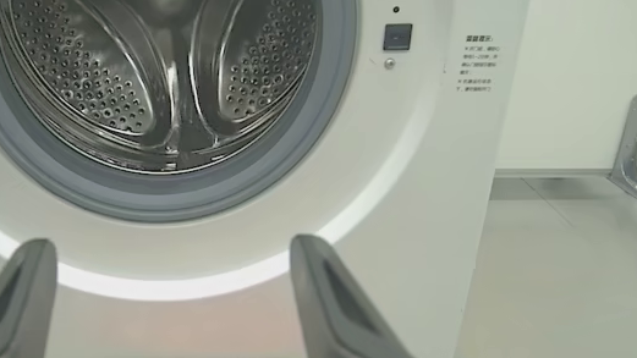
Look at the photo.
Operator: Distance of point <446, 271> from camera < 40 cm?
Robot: no
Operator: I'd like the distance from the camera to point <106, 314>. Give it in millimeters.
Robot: 516 mm
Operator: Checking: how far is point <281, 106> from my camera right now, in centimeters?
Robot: 47.6 cm
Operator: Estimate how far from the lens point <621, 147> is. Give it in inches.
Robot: 50.5 in
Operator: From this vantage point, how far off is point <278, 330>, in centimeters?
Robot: 56.5 cm
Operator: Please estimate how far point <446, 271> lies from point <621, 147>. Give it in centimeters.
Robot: 84.7 cm
